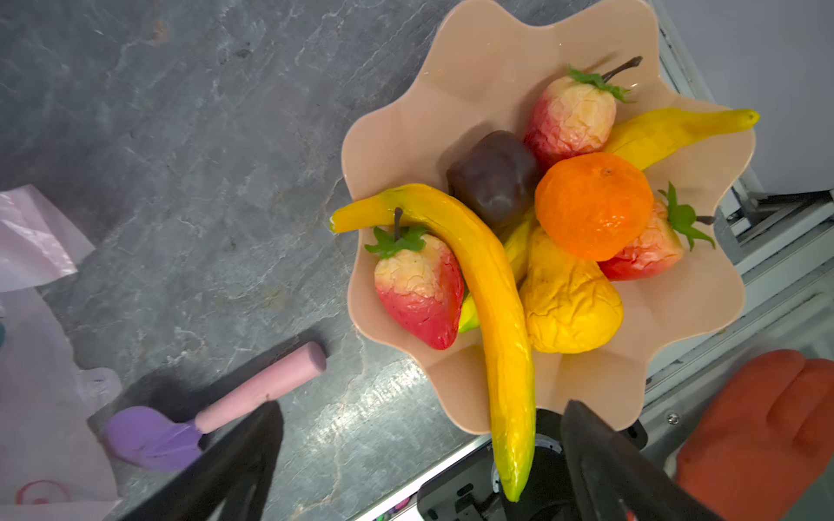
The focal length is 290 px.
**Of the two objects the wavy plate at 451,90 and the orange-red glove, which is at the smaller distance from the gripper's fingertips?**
wavy plate

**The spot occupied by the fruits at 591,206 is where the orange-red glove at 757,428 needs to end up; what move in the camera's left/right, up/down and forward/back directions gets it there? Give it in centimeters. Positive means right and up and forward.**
(-17.5, +15.3, -7.3)

